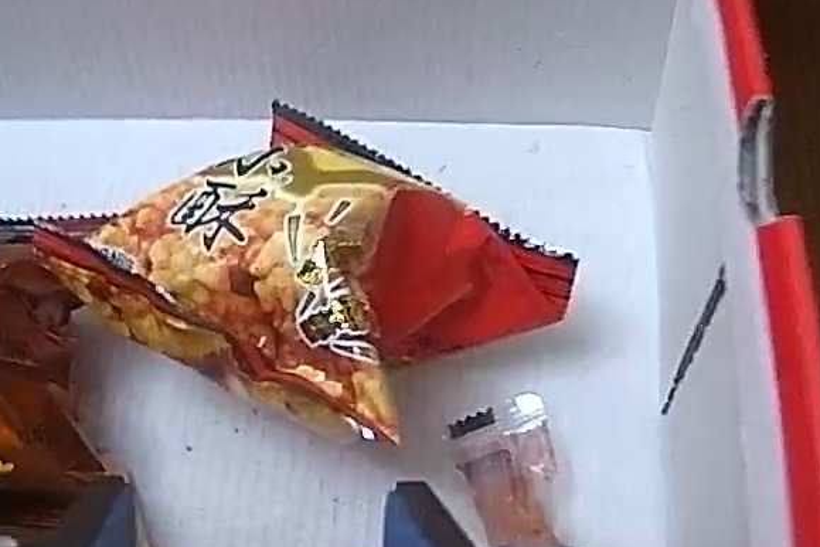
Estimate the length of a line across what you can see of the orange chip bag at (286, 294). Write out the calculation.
True size ≈ 6.4 cm
Edges: (237, 388), (364, 149)
Size in pixels = √((364 - 237)² + (388 - 149)²) = 271 px
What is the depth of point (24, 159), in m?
0.346
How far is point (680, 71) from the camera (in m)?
0.262
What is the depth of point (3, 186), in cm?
34.0
